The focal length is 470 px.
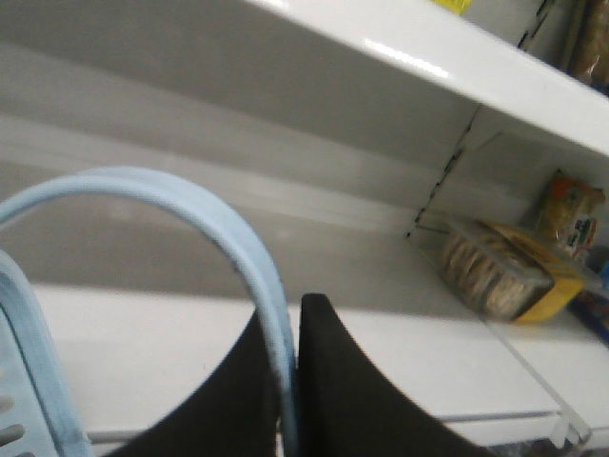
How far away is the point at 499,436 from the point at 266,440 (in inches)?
19.62

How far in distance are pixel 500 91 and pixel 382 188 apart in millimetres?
457

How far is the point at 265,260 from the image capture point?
0.346 ft

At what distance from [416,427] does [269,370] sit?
0.03 metres

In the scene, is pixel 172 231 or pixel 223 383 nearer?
pixel 223 383

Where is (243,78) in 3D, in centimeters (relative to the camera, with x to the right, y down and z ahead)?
(-6.4, -15.4, 56.3)

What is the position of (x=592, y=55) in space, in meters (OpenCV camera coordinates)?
(0.395, -0.202, 0.633)

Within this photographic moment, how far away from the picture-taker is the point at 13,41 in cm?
48.4

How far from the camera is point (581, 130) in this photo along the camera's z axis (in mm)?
279

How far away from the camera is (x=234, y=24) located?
0.53 metres

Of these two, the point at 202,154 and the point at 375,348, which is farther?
the point at 202,154

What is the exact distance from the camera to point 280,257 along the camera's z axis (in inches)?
22.16

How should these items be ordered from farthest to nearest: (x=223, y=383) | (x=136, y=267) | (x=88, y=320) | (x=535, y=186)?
(x=535, y=186) > (x=136, y=267) > (x=88, y=320) > (x=223, y=383)

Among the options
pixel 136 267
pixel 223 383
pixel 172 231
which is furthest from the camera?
pixel 172 231

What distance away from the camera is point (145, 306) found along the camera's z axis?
40.6 cm

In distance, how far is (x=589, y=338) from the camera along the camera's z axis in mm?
746

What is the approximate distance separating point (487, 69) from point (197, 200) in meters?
0.19

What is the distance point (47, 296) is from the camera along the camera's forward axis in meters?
0.38

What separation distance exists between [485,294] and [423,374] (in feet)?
0.69

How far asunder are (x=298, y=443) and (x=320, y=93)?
529mm

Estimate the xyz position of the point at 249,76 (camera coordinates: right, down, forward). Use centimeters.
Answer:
(-5.6, -15.7, 56.4)

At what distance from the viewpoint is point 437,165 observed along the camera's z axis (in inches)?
28.02
